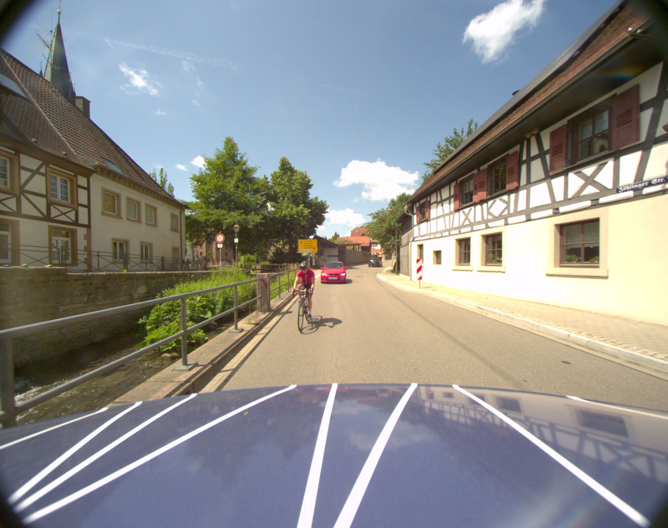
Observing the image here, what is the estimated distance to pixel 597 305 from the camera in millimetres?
5380

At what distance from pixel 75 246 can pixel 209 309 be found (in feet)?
34.2

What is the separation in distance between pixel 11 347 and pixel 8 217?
904 centimetres

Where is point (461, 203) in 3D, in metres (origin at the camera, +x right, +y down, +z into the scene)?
(5.71, -2.83, 10.61)

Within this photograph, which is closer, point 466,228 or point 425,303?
point 425,303

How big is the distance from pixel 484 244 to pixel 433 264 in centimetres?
378

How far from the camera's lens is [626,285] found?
4889 mm

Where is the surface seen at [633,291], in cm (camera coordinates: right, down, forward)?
(610, 50, 480)

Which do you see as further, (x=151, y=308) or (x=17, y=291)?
(x=151, y=308)

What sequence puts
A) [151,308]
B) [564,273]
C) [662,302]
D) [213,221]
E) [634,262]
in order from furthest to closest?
[213,221], [151,308], [564,273], [634,262], [662,302]

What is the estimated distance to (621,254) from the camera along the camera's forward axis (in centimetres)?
499

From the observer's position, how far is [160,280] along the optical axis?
27.9 ft

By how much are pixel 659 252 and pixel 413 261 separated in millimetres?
11071

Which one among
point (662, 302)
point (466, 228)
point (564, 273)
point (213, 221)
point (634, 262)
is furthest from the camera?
point (213, 221)

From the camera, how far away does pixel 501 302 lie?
7.76 metres

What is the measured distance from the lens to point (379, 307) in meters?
8.04

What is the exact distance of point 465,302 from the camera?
8184 mm

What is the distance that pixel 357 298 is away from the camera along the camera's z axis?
10025 mm

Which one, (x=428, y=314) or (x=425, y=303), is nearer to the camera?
(x=428, y=314)

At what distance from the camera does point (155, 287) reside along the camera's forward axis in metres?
8.28

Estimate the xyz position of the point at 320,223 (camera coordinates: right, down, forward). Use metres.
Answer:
(-2.03, -5.93, 32.21)

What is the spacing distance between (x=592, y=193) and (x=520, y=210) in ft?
6.35

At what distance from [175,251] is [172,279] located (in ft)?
48.3
